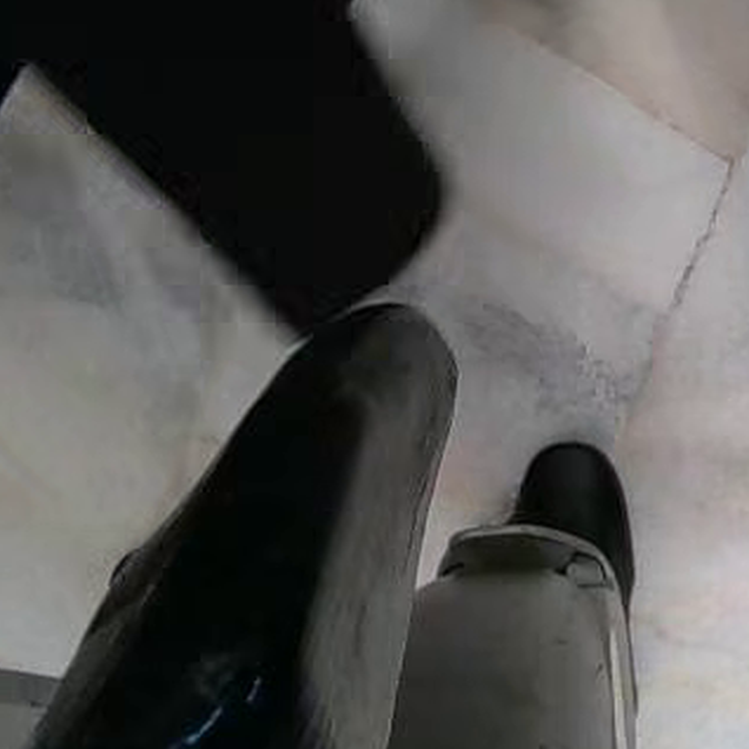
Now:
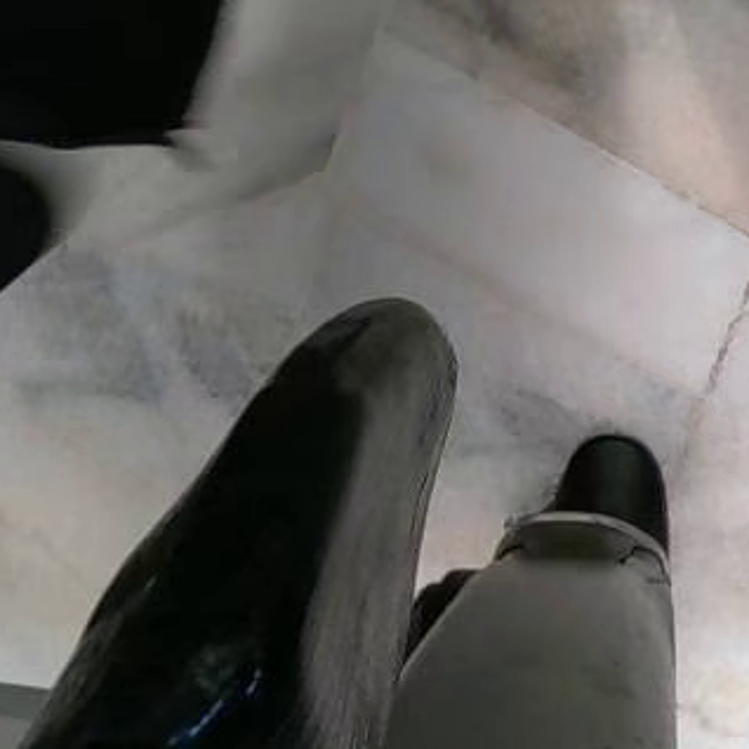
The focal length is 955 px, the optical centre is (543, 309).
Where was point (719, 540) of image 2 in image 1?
[680, 455]
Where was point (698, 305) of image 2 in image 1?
[667, 223]
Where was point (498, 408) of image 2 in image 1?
[464, 321]
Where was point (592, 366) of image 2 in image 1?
[560, 281]
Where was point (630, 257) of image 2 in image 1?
[600, 174]
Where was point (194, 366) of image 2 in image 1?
[159, 272]
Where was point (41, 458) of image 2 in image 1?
[0, 362]
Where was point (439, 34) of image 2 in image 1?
out of view
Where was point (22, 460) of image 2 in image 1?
out of view
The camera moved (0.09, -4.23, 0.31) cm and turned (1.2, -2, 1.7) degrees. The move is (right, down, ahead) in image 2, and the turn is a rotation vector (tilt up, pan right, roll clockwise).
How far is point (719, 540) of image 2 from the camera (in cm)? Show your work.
Match in image 1: (680, 455)
Lens distortion: small
Corrected for the turn = (680, 455) rotated by (-1.2, 2, -1.7) degrees = (719, 472)
Parallax in y = 472 - 540 = -68 px
Pixels from centre = 472 - 309 = 163 px
Depth = (focal length * move down - pixels from centre * move ahead) / parallax = (955 * (-4.23) - 163 * 0.31) / (-68) = (-4039.65 - 50.53) / (-68) = -4090.18 / (-68) = 60.1 cm
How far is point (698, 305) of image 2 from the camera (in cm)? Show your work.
Match in image 1: (667, 223)
Lens distortion: small
Corrected for the turn = (667, 223) rotated by (-1.2, 2, -1.7) degrees = (698, 239)
Parallax in y = 239 - 305 = -66 px
Pixels from centre = 239 - 309 = -70 px
Depth = (focal length * move down - pixels from centre * move ahead) / parallax = (955 * (-4.23) - (-70) * 0.31) / (-66) = (-4039.65 - (-21.7)) / (-66) = -4017.95 / (-66) = 60.9 cm
